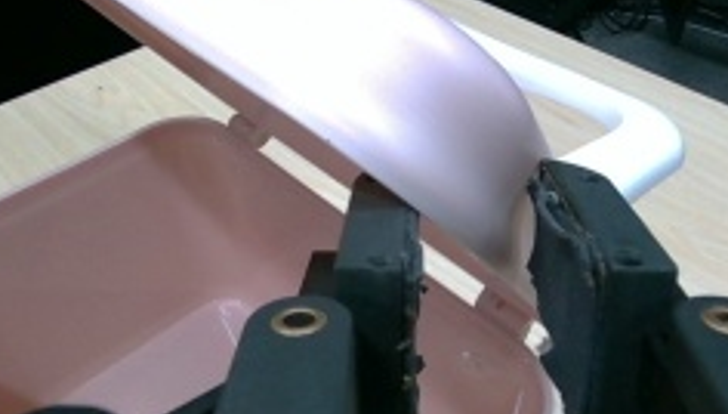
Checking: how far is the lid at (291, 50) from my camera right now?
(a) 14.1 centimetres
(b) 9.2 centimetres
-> b
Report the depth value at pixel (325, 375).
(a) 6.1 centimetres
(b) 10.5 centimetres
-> a
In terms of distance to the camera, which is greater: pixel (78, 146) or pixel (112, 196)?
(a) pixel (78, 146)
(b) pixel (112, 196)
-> a
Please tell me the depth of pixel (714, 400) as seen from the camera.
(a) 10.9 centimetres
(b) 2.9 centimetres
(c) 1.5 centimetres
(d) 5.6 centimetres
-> d
